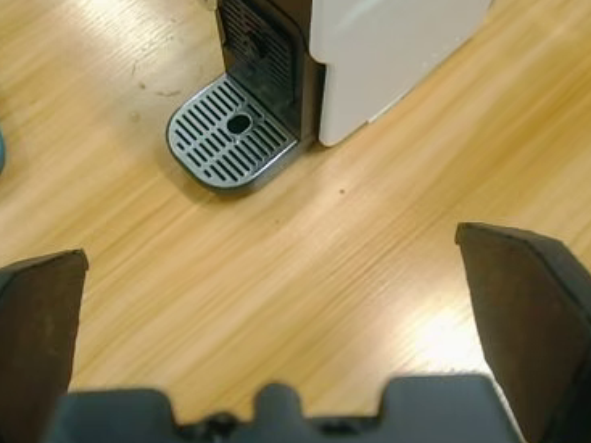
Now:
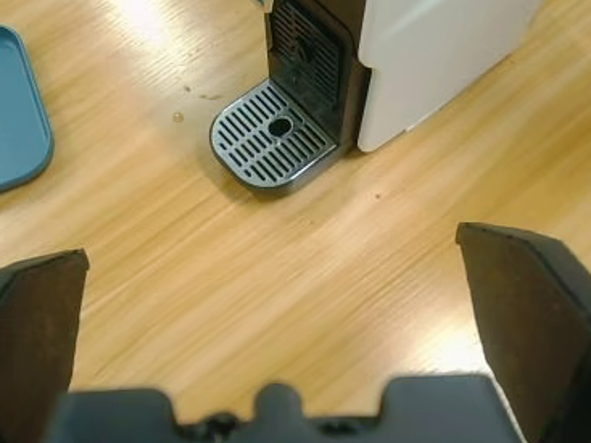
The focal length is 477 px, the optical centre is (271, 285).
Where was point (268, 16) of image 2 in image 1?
[217, 11]
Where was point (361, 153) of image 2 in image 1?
[323, 148]
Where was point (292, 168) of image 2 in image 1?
[253, 166]
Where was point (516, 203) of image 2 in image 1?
[481, 192]
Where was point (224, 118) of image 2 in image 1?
[181, 116]
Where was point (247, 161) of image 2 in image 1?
[206, 161]
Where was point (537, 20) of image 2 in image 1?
[498, 0]
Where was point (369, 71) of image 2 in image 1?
[323, 66]
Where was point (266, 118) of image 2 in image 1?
[224, 115]
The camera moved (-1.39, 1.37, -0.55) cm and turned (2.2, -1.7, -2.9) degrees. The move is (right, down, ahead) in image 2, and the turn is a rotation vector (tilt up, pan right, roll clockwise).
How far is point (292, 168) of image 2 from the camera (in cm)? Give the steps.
Match in image 1: (253, 166)
Lens distortion: small
With the camera's turn undone = (253, 166) rotated by (-2.2, 1.7, 2.9) degrees = (273, 185)
Shift in x = 273 − 292 = -19 px
Pixels from centre = 273 − 271 = 2 px
Depth = (focal length × move right − pixels from centre × move ahead) / shift = (477 × (-1.39) − 2 × (-0.55)) / (-19) = (-663.03 − (-1.1)) / (-19) = -661.93 / (-19) = 34.8 cm
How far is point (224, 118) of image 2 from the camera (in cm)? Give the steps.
Match in image 1: (181, 116)
Lens distortion: small
With the camera's turn undone = (181, 116) rotated by (-2.2, 1.7, 2.9) degrees = (205, 133)
Shift in x = 205 − 224 = -19 px
Pixels from centre = 205 − 271 = -66 px
Depth = (focal length × move right − pixels from centre × move ahead) / shift = (477 × (-1.39) − (-66) × (-0.55)) / (-19) = (-663.03 − 36.3) / (-19) = -699.33 / (-19) = 36.8 cm
